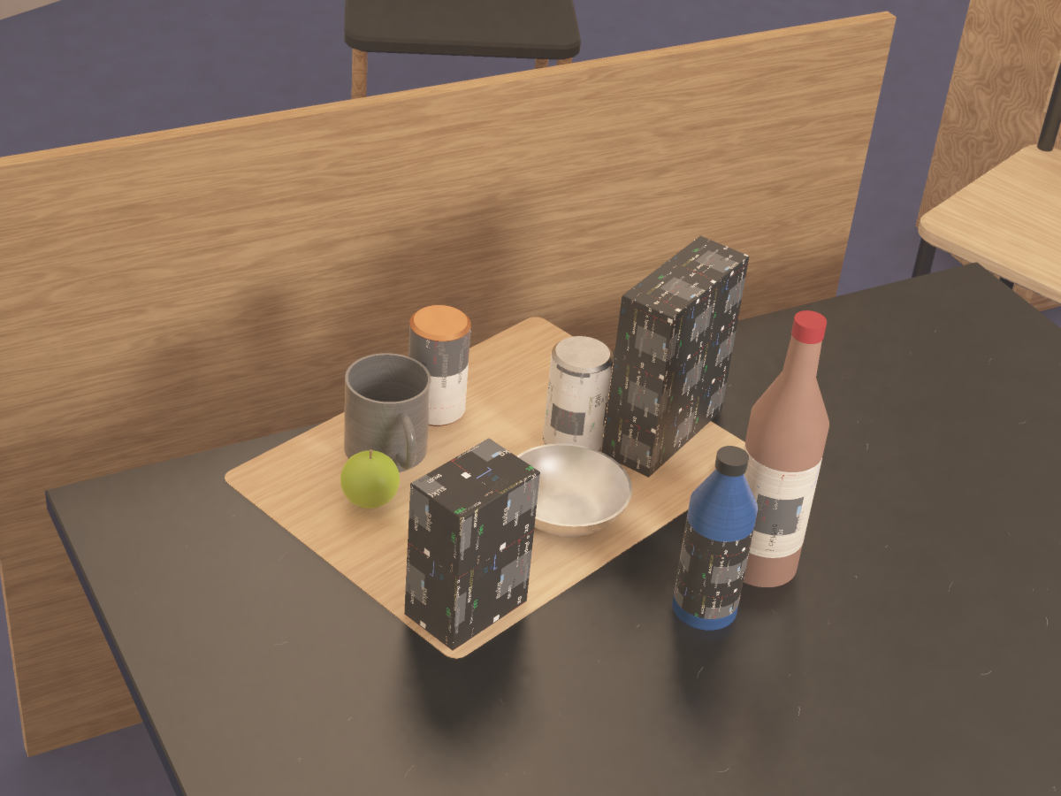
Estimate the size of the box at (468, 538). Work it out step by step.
Real size: about 19.4 cm
Edge pixels: (457, 646), (478, 444)
Size in the image = sqrt((478 - 457)^2 + (646 - 444)^2) = 203 px
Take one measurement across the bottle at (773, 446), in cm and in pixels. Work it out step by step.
Real size: about 7.3 cm
Edge pixels: (746, 441), (821, 456)
Size in the image = sqrt((821 - 746)^2 + (456 - 441)^2) = 76 px
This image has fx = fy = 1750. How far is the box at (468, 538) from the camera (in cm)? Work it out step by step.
Distance = focal length * real size / size in the image = 1750 * 19.4 / 203 = 167.2 cm
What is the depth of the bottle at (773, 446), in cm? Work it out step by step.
Distance = focal length * real size / size in the image = 1750 * 7.3 / 76 = 168.1 cm
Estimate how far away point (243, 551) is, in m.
1.752
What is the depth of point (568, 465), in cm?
186.4
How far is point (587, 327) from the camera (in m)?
2.423
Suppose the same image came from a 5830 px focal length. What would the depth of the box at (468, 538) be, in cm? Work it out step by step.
Distance = focal length * real size / size in the image = 5830 * 19.4 / 203 = 557.2 cm
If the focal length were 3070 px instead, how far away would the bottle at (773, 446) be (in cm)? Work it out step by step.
Distance = focal length * real size / size in the image = 3070 * 7.3 / 76 = 294.9 cm
